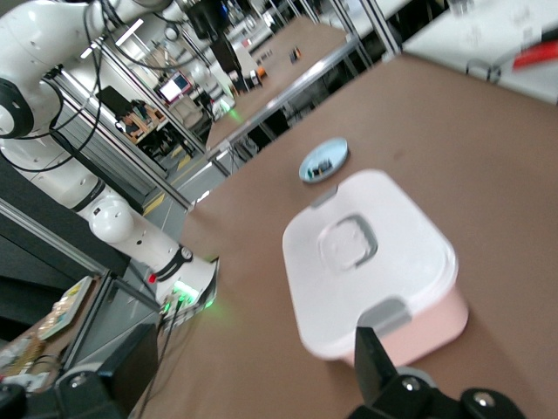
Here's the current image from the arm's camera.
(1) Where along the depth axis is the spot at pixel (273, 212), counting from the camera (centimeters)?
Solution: 110.5 centimeters.
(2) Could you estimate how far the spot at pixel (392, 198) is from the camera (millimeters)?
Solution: 555 millimeters.
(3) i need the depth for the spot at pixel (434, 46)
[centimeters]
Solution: 119.8 centimeters.
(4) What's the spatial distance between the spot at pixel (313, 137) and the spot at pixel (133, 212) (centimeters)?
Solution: 72.3 centimeters.
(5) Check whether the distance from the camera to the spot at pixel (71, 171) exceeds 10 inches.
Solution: Yep.
